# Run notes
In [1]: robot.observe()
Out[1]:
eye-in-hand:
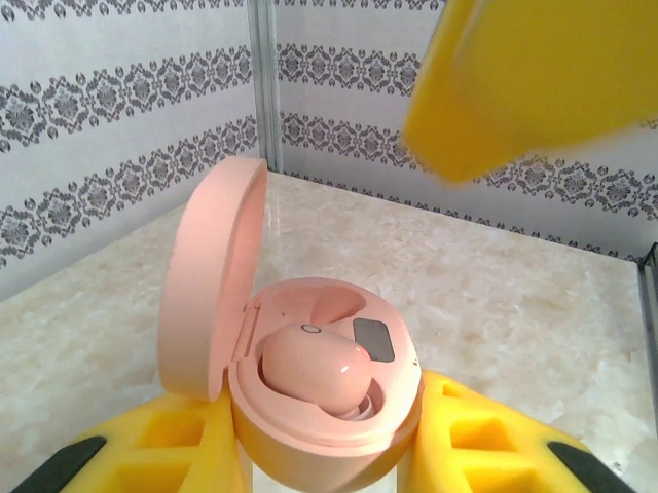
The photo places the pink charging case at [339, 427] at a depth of seven centimetres.
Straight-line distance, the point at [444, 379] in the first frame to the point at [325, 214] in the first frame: sixty-three centimetres.
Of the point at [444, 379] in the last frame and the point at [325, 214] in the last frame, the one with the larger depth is the point at [325, 214] in the last frame.
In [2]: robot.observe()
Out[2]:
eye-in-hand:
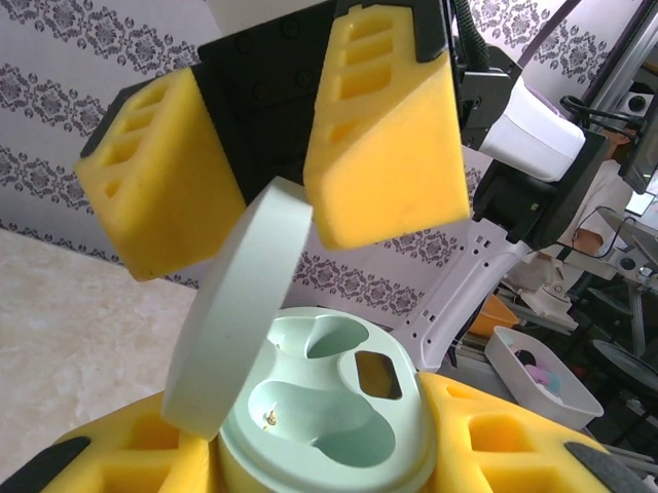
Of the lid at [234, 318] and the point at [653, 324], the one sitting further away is the point at [653, 324].
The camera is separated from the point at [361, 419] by seven centimetres.
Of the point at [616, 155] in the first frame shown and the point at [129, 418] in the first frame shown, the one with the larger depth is the point at [616, 155] in the first frame shown.
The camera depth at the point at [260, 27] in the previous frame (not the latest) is seventy-seven centimetres.
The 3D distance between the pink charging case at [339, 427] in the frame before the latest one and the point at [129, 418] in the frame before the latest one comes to three centimetres.
